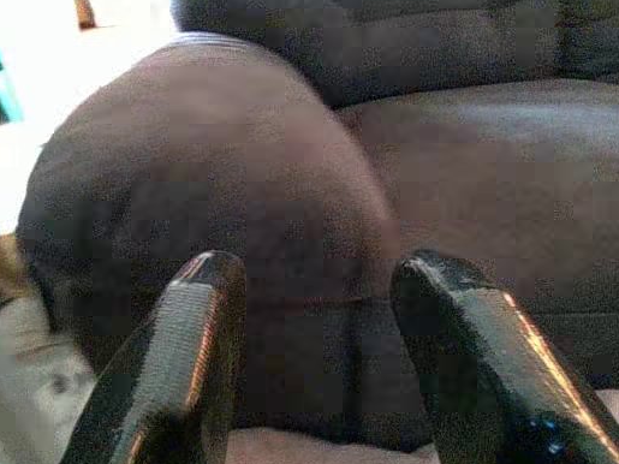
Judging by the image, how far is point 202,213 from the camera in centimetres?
29.1

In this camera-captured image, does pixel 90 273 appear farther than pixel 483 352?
Yes

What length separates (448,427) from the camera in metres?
0.075

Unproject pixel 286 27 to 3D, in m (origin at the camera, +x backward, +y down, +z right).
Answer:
(-0.763, -0.323, -0.037)

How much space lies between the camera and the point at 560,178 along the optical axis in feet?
1.555

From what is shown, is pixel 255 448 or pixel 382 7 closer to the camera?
pixel 255 448

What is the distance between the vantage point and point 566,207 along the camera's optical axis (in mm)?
445

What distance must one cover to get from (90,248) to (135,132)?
80 millimetres

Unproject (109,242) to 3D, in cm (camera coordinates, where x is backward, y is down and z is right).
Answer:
(-28.7, 0.6, -12.1)

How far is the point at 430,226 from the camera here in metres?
0.436

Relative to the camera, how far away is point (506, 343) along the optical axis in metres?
0.063

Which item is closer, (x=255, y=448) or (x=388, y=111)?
(x=255, y=448)

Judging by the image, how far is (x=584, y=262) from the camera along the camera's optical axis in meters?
0.412

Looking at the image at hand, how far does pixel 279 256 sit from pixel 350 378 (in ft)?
0.537

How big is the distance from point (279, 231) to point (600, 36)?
83.2 centimetres

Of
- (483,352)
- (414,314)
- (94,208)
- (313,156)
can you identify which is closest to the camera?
(483,352)

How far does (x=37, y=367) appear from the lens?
885 mm

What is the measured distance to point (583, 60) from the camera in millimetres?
863

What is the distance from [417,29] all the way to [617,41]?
0.357 meters

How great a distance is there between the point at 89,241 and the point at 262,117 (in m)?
0.148

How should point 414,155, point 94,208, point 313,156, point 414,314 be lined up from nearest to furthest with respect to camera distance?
point 414,314 → point 94,208 → point 313,156 → point 414,155

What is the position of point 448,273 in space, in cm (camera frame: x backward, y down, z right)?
(-8.2, 0.7, 2.3)

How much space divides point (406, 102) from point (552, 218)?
36.7 cm
